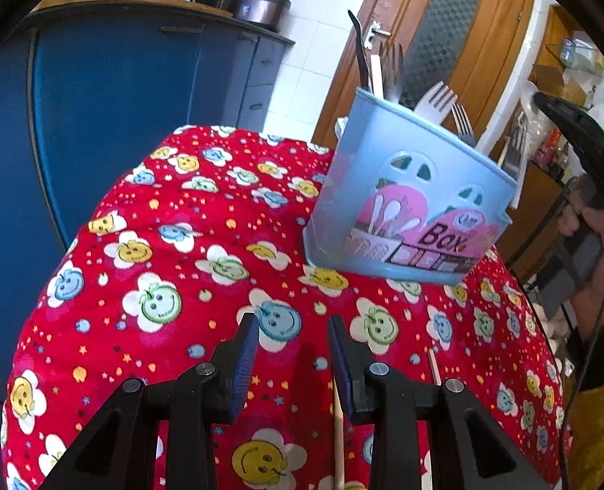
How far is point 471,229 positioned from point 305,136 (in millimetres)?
1332

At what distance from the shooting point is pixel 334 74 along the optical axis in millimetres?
1089

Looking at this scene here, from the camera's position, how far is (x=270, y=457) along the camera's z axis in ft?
0.305

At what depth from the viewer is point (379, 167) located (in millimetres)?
147

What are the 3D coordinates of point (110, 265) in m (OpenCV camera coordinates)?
(-0.132, 0.013, 0.138)

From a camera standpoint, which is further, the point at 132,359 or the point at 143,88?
the point at 143,88

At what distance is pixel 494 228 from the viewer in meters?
0.185

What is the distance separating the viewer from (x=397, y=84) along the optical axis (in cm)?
14.4

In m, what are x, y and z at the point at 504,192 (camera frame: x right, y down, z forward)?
(0.166, -0.045, 0.155)

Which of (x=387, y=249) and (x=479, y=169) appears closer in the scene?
(x=479, y=169)

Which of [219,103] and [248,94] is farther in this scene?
[248,94]

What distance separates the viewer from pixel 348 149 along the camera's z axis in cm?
16.4

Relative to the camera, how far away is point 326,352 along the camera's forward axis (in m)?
0.148

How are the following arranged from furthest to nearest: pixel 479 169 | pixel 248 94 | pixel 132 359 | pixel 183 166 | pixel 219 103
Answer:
pixel 248 94 → pixel 219 103 → pixel 183 166 → pixel 479 169 → pixel 132 359

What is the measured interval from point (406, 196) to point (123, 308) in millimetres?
195

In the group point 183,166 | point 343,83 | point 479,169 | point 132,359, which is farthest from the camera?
point 343,83

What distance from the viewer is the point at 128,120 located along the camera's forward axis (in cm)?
39.7

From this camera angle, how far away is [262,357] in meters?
0.132

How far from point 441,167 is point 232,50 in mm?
827

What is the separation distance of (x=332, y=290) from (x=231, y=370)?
0.114 meters

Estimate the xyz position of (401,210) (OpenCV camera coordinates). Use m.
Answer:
(0.069, -0.024, 0.164)

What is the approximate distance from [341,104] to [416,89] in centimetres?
42.0

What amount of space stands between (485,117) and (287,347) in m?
1.533
